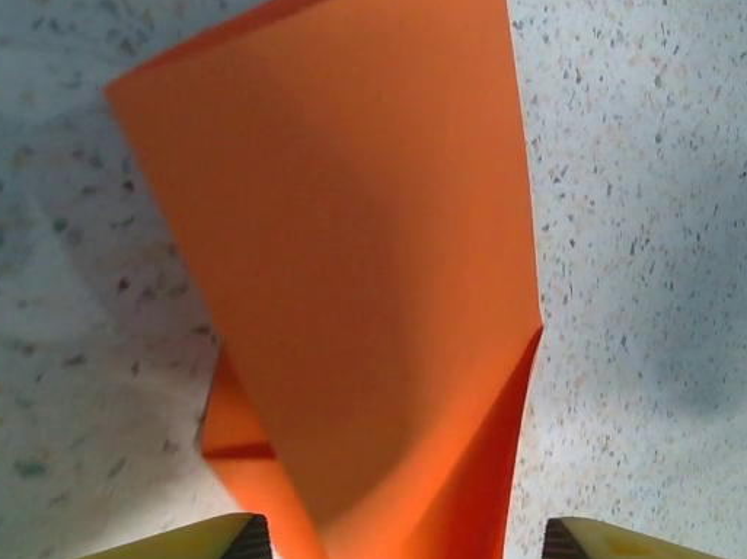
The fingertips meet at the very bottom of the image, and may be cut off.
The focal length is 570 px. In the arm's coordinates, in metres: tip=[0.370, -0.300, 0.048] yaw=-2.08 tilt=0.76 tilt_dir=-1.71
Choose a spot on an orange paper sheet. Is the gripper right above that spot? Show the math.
Orange paper sheet: pixel (329, 144)
Going straight down, the gripper lands at: (303, 474)
Error right in the picture ≈ 0.008 m
Error up in the picture ≈ 0.066 m
Picture right, in the arm's axes = (cos(yaw), sin(yaw)) = (cos(-2.08), sin(-2.08)) = (-0.487, -0.873)
Picture up, in the arm's axes = (-sin(yaw), cos(yaw)) = (0.873, -0.487)
Move = error right × picture right + error up × picture up = 0.008 × (-0.487, -0.873) + 0.066 × (0.873, -0.487) = (0.054, -0.039) m
New position = tip + move = (0.370, -0.300) + (0.054, -0.039) = (0.424, -0.339) m
Length of the move = √(0.054² + (-0.039)²) = 0.067 m
Lined up (within 0.02 m)? 0.067 ≥ 0.02, so no
